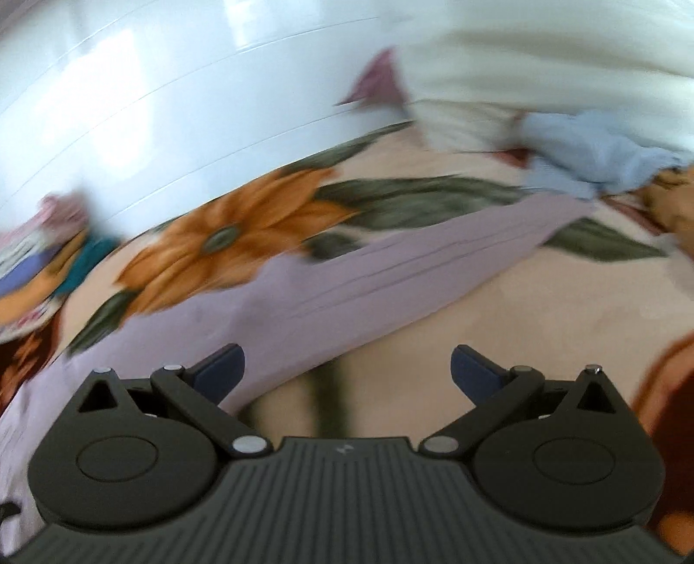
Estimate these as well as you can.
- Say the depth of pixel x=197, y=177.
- about 77.2 centimetres
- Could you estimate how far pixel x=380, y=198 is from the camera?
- about 51.5 centimetres
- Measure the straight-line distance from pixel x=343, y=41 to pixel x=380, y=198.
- about 51.7 centimetres
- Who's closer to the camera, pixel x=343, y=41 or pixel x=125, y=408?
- pixel x=125, y=408
